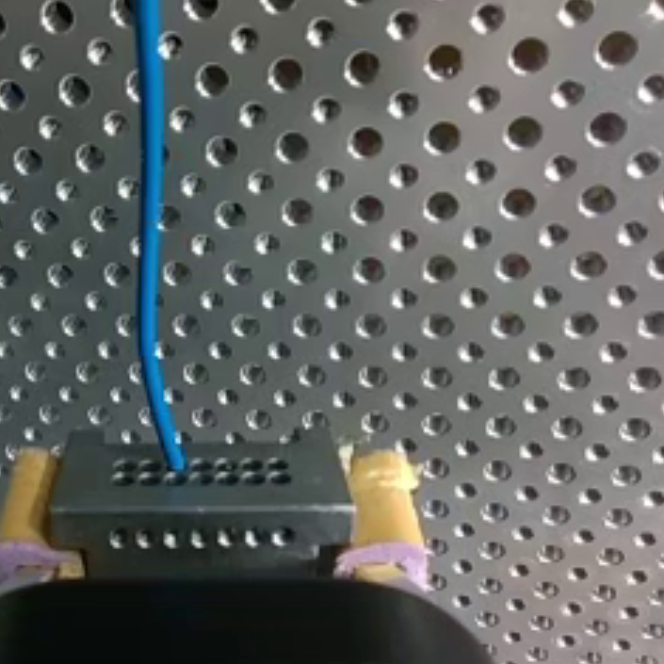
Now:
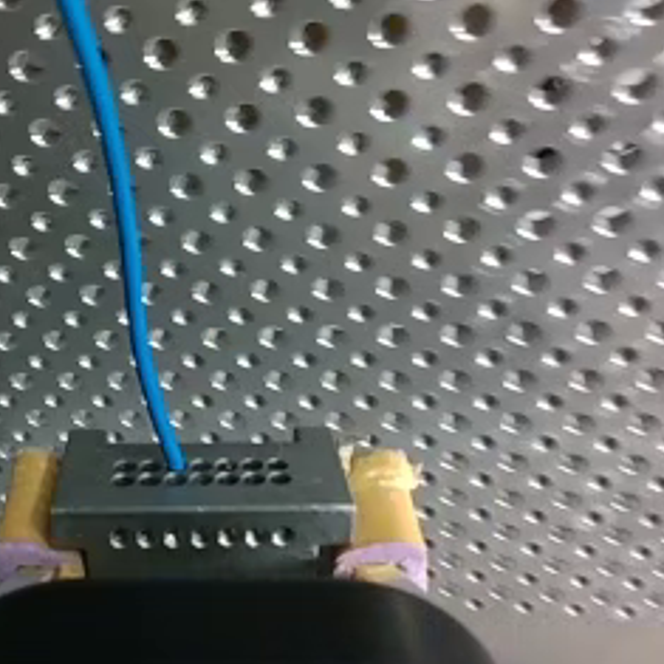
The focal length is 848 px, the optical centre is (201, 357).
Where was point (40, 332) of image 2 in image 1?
[243, 410]
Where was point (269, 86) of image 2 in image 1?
[553, 174]
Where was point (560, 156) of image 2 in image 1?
out of view
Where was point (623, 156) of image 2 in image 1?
out of view
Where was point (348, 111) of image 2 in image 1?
[635, 202]
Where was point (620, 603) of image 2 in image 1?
out of view
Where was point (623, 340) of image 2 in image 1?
out of view
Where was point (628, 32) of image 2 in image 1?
out of view
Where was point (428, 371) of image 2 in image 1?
[662, 467]
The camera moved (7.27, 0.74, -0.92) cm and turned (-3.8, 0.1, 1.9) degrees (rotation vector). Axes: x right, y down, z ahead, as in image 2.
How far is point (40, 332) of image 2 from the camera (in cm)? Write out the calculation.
Same point in image 1: (243, 410)
Lens distortion: small
Corrected for the turn = (243, 410) rotated by (3.8, -0.1, -1.9) degrees = (242, 352)
Disparity in x = 242 - 40 = 202 px
Pixels from centre = 242 - 201 = 41 px
Depth = (focal length * move right - pixels from centre * move ahead) / disparity = (848 * 7.27 - 41 * (-0.92)) / 202 = (6164.96 - (-37.72)) / 202 = 6202.68 / 202 = 30.7 cm
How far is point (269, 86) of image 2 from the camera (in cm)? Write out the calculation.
Same point in image 1: (553, 174)
Lens distortion: small
Corrected for the turn = (553, 174) rotated by (3.8, -0.1, -1.9) degrees = (550, 103)
Disparity in x = 550 - 269 = 281 px
Pixels from centre = 550 - 201 = 349 px
Depth = (focal length * move right - pixels from centre * move ahead) / disparity = (848 * 7.27 - 349 * (-0.92)) / 281 = (6164.96 - (-321.08)) / 281 = 6486.04 / 281 = 23.1 cm
